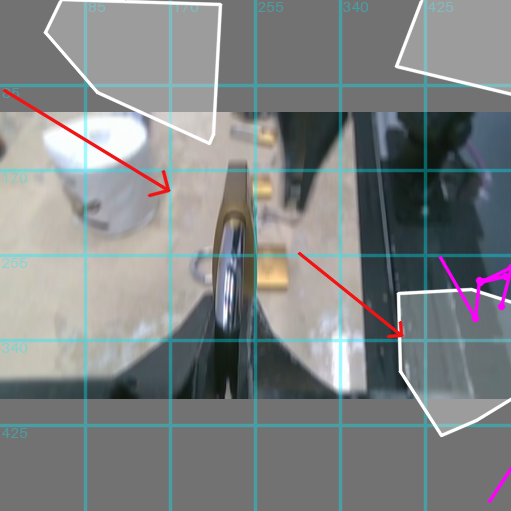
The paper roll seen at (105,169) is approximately 4.1 inches in width.
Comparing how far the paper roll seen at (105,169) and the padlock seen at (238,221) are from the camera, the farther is the paper roll.
